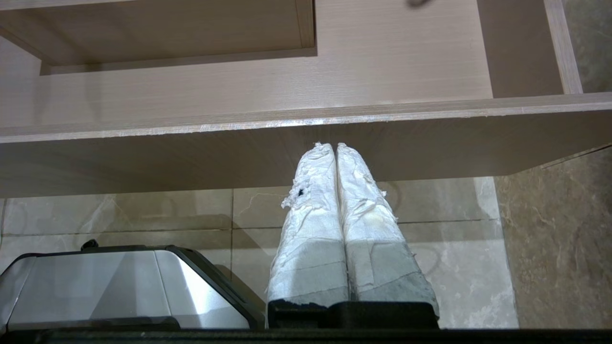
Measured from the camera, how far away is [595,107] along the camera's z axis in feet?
0.737

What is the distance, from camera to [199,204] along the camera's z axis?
717 mm

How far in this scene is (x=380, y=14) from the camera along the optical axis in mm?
507

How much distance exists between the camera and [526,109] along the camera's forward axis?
0.750ft

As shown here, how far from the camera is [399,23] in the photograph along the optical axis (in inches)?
19.72

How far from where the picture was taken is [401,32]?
49.9 cm

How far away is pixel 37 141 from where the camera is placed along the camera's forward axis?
0.254 m
